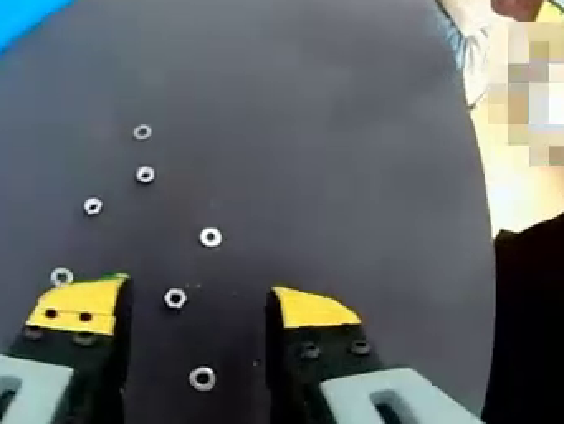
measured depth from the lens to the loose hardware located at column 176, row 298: 14 centimetres
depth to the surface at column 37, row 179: 14 centimetres
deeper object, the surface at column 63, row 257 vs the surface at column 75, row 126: the surface at column 75, row 126
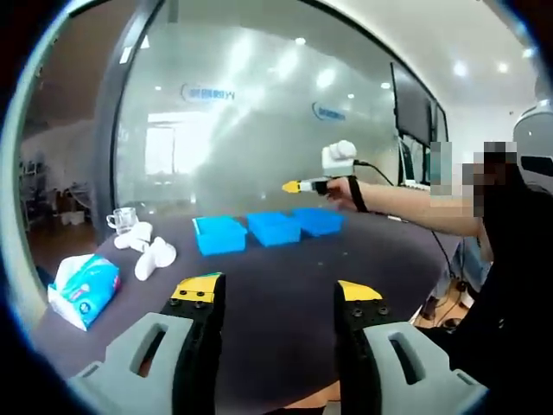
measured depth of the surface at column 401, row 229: 58 centimetres
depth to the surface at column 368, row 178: 114 centimetres
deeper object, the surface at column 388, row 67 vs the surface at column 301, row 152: the surface at column 388, row 67
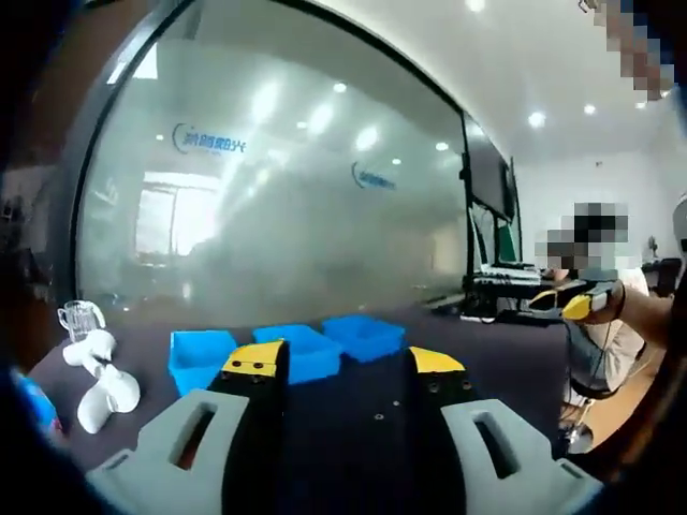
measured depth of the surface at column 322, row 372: 33 centimetres
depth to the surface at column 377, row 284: 90 centimetres
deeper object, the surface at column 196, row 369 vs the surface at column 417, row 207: the surface at column 417, row 207
